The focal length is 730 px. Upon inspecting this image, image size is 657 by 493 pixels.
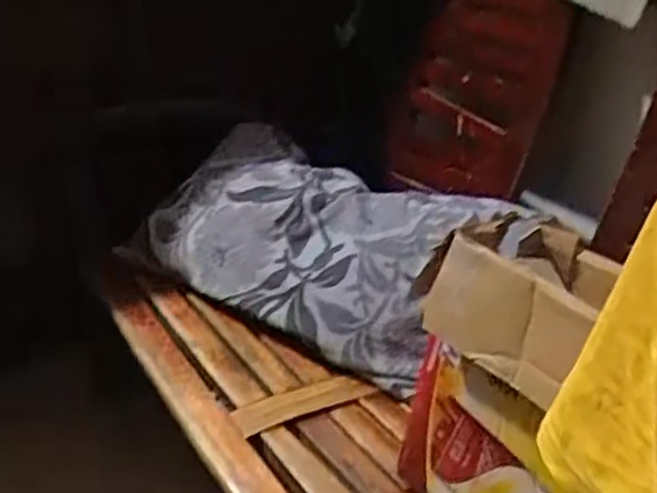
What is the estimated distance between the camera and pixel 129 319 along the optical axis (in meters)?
1.003

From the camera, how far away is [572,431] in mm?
331

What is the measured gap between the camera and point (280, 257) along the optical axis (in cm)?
99.8

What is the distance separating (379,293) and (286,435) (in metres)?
0.214

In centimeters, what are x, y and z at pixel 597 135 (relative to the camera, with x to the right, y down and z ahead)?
(37.5, -15.5, 100.7)

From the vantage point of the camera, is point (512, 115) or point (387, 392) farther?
point (512, 115)

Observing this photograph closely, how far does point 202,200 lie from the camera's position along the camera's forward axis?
3.603ft

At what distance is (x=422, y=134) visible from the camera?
3.863 ft

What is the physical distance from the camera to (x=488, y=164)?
3.631 feet

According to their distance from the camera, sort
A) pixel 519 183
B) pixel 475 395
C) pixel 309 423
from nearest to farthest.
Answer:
pixel 475 395 < pixel 309 423 < pixel 519 183

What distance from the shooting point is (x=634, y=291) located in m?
0.301

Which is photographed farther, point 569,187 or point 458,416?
point 569,187

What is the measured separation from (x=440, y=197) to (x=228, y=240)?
31.8 centimetres

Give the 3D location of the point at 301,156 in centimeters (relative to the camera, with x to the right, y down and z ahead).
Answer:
(-4.4, -14.7, 119.6)

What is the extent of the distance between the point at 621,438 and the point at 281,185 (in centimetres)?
83.1

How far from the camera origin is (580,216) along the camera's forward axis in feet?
3.440

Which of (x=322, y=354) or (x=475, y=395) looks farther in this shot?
(x=322, y=354)

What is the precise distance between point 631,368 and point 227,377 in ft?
2.151

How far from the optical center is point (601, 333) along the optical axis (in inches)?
12.29

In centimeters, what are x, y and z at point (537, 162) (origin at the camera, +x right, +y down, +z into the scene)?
(29.5, -11.9, 102.1)

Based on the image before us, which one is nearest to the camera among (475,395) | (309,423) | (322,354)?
(475,395)

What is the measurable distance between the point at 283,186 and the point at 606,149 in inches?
18.54

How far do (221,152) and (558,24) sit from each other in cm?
53.9
